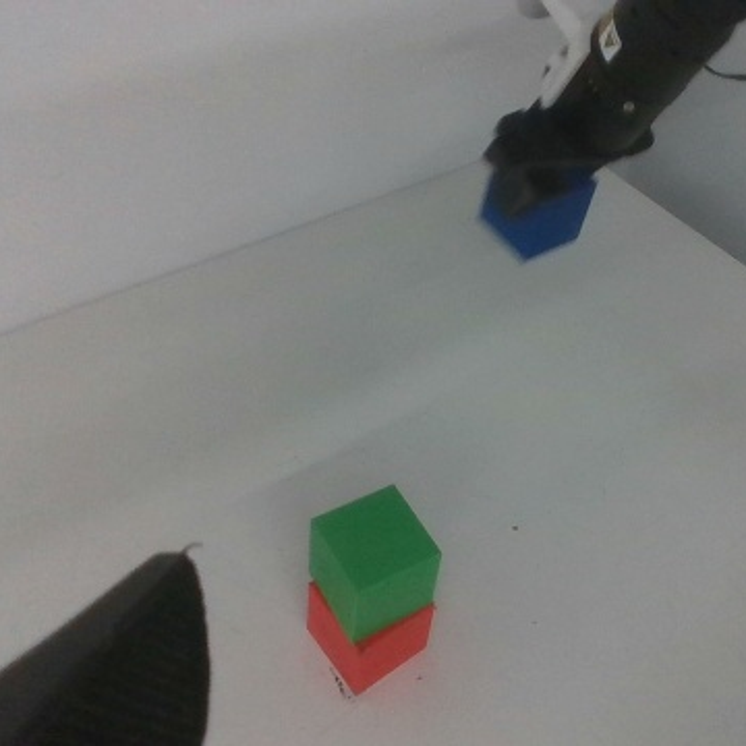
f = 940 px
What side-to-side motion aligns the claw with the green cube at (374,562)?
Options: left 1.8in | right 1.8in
left 1.8in
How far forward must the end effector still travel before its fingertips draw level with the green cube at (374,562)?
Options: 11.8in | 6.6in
11.8in
